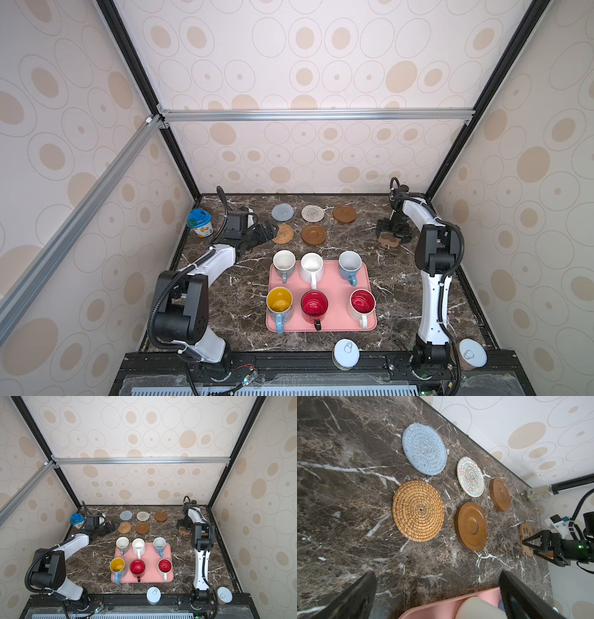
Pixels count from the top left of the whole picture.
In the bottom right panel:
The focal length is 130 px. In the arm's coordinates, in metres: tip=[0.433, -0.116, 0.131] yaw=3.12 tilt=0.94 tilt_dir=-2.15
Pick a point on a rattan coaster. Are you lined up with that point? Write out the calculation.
Rattan coaster: at (418, 510)
Spot straight below the gripper: (389, 564)
Error right in the picture ≈ 0.040 m
Error up in the picture ≈ 0.081 m
Picture right, in the arm's axes = (cos(yaw), sin(yaw)) = (cos(3.12), sin(3.12)) = (-1.000, 0.022)
Picture up, in the arm's axes = (-sin(yaw), cos(yaw)) = (-0.022, -1.000)
Move = error right · picture right + error up · picture up = 0.040 · (-1.000, 0.022) + 0.081 · (-0.022, -1.000) = (-0.042, -0.080) m
Target = tip + move = (0.433, -0.116) + (-0.042, -0.080) = (0.391, -0.196) m
Length of the move = √((-0.042)² + (-0.080)²) = 0.090 m
Lined up (within 0.02 m)? 0.090 ≥ 0.02, so no
